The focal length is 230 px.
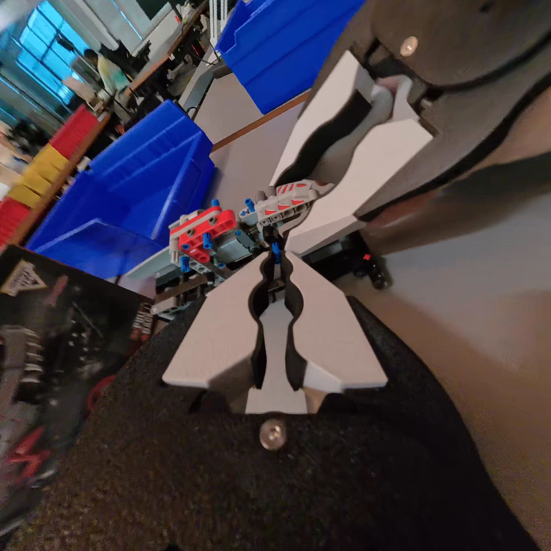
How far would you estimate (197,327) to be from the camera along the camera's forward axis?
81 mm

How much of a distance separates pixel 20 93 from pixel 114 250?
317.49 inches

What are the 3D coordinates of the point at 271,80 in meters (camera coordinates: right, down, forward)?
(-0.006, -0.283, 0.336)

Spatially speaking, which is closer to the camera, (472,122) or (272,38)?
(472,122)

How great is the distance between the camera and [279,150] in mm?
309

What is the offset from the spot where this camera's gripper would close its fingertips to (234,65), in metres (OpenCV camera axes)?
(-0.056, -0.274, 0.166)

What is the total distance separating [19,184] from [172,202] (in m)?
1.613

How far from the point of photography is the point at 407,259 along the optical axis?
0.521ft

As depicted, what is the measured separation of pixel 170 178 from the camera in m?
0.432

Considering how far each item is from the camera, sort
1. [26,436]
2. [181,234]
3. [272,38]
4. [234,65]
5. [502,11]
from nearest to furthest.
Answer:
[502,11] < [181,234] < [26,436] < [272,38] < [234,65]

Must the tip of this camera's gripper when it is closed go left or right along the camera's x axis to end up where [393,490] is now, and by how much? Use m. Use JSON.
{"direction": "right", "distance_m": 0.022}

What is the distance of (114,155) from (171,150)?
4.84 inches

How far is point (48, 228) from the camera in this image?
40.3 centimetres

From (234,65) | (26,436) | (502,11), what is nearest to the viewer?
(502,11)

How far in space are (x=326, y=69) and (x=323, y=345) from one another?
0.143m

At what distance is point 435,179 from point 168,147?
0.413 meters

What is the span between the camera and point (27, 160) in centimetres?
169.7

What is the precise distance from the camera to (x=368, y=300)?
0.160m

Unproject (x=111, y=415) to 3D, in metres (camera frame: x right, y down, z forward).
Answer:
(-0.040, 0.034, 0.056)

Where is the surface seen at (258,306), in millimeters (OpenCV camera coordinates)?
(-8, 14, 102)

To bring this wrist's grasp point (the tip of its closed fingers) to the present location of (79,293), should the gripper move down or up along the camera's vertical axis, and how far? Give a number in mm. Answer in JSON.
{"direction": "down", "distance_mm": 31}

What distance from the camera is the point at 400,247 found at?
165mm

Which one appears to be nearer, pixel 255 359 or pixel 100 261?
pixel 255 359

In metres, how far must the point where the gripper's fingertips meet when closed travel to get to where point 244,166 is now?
0.240

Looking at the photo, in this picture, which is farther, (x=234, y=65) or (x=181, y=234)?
(x=234, y=65)

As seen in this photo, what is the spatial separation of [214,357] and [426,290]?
13.6 centimetres

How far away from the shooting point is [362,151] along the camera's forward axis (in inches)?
4.26
